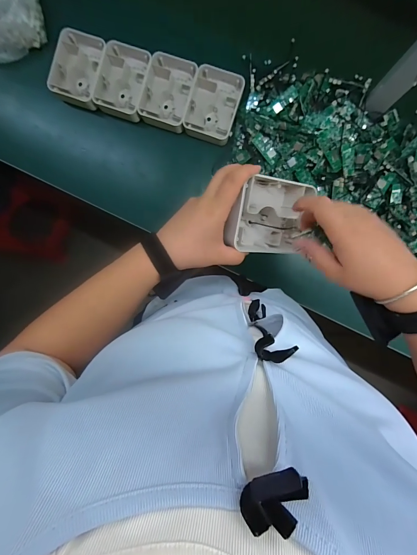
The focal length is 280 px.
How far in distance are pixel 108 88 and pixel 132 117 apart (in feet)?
0.276

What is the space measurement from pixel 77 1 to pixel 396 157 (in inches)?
27.56

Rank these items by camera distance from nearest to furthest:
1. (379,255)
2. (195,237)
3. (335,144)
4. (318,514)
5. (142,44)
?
(318,514) → (379,255) → (195,237) → (335,144) → (142,44)

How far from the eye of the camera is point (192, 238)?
340mm

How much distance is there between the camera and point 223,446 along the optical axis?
177mm

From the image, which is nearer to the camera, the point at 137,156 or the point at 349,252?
the point at 349,252

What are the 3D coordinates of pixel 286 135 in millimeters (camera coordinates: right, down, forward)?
(154, -280, 555)

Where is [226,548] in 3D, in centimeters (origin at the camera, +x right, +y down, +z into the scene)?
(0.9, 13.8, 14.1)

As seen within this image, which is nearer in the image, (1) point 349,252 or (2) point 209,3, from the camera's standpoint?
(1) point 349,252

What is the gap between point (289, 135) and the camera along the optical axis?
55.3 cm

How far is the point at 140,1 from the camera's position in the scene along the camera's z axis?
54.1 centimetres

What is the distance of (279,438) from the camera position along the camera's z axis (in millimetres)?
179

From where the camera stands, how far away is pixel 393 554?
0.155m

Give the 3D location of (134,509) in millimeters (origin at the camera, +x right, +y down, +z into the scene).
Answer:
(-39, 124, 148)

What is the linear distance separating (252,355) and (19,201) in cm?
109.7

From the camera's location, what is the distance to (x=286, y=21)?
0.589 meters

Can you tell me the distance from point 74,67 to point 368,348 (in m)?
0.883

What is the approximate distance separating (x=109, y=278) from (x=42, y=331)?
0.320 feet

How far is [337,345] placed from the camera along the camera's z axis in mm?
692

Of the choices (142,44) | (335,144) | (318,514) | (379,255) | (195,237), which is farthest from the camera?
(142,44)

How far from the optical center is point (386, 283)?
28.2 cm

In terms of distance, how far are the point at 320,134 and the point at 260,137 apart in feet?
0.361

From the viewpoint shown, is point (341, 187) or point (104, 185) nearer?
point (341, 187)
